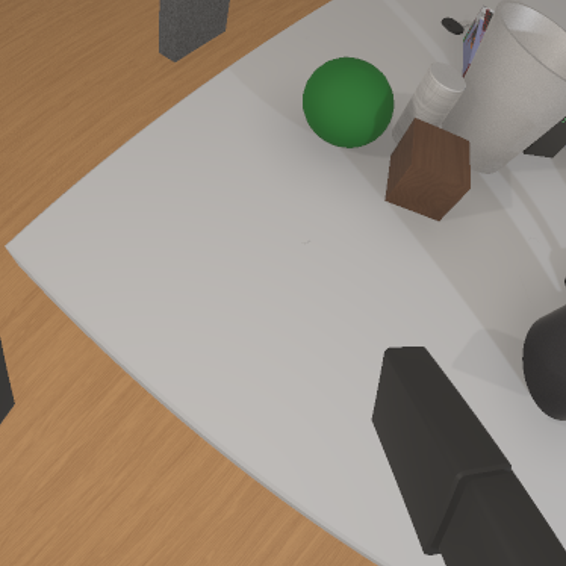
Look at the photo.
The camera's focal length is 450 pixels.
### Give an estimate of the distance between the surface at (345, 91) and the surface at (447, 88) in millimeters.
63

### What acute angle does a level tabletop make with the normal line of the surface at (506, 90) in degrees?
7

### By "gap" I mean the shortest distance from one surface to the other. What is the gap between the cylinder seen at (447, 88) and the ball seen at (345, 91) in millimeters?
14

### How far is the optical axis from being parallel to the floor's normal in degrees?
25

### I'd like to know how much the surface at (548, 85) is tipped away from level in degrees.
83

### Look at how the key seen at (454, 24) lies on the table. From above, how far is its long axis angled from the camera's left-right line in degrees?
33

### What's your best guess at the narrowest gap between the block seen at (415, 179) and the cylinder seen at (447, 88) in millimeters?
9

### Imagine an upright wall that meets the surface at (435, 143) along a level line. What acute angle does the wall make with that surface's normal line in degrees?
0

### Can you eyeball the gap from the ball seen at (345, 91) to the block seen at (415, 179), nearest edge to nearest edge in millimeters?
12

